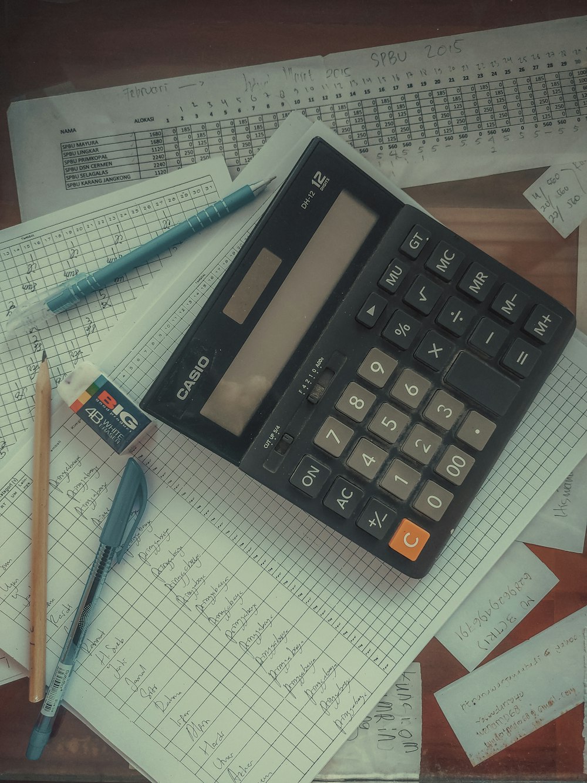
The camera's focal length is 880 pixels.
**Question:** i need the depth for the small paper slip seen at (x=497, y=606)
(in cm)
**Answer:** 43.2 cm

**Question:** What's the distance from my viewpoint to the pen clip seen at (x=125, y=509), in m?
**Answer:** 0.421 m

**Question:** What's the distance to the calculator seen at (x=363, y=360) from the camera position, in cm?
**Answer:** 39.6 cm

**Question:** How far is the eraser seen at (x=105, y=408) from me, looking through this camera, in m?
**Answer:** 0.424 m

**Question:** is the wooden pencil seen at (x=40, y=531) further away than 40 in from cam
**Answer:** No

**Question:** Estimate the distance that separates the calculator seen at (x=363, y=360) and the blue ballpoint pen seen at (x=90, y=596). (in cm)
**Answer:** 17.3 cm

